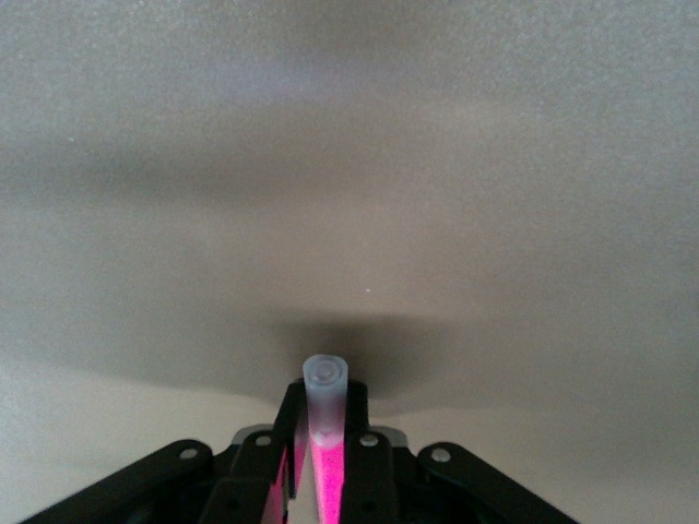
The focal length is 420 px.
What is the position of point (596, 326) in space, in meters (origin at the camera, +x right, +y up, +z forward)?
(0.075, -0.018, 0.129)

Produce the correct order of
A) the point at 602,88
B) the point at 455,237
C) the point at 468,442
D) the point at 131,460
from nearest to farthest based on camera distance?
1. the point at 602,88
2. the point at 455,237
3. the point at 468,442
4. the point at 131,460

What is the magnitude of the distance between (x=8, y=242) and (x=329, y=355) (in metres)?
0.105

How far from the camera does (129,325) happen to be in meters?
0.144

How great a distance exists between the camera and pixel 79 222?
0.396 ft

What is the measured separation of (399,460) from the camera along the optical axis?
11.7 cm

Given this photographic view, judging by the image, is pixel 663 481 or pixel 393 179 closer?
pixel 393 179

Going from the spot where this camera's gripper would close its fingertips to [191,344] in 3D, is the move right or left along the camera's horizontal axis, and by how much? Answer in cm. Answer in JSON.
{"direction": "left", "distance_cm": 4.6}

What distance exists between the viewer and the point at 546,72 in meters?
0.089

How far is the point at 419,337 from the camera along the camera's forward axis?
0.137m

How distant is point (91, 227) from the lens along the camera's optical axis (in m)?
0.122

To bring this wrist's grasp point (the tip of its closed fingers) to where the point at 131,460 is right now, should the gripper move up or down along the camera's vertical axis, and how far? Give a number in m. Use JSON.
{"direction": "down", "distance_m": 0.028}

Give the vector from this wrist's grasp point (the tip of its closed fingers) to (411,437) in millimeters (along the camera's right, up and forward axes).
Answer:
(34, -6, 5)

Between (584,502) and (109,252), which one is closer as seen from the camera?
(109,252)

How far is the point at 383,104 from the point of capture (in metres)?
0.096

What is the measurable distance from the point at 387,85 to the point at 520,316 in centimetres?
7.9

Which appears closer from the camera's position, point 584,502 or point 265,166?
point 265,166

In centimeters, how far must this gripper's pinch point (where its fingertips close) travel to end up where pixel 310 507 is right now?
7.8

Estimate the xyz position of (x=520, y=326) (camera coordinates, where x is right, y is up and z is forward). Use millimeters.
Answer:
(52, -19, 131)

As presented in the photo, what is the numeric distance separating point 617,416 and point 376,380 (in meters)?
0.089

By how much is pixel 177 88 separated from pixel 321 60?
0.034 meters

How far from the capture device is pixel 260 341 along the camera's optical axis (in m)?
0.143

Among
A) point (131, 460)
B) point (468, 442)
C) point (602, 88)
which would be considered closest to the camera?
point (602, 88)

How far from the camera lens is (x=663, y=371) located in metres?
0.138

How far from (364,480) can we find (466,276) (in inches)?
2.39

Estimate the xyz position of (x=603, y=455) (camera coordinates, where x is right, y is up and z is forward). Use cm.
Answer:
(10.0, -7.5, 16.7)

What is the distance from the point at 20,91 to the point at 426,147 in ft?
0.320
